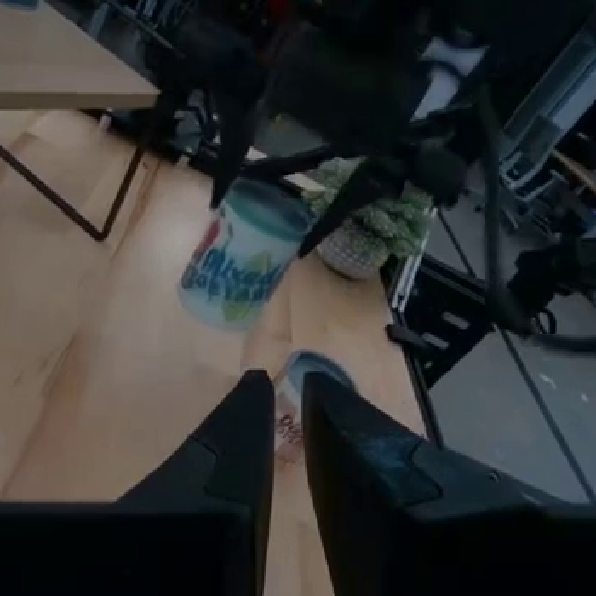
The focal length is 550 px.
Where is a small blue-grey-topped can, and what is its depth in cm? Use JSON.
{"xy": [246, 251], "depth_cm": 34.2}
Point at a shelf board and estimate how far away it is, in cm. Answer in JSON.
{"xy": [41, 68], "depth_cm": 34.7}
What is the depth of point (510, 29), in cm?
22.4
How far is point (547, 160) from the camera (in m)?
4.14
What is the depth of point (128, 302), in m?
0.46
